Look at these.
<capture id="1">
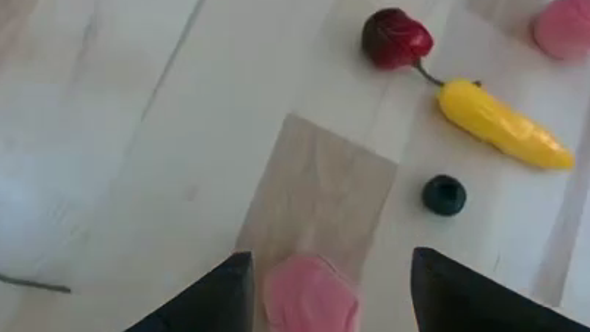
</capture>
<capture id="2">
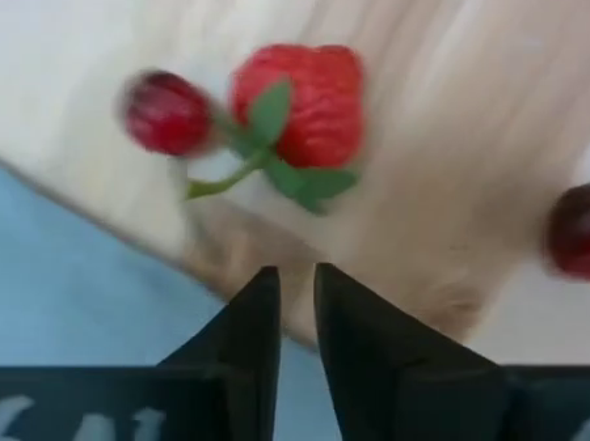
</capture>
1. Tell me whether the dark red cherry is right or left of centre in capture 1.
Right.
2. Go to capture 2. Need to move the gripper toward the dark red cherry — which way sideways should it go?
Left.
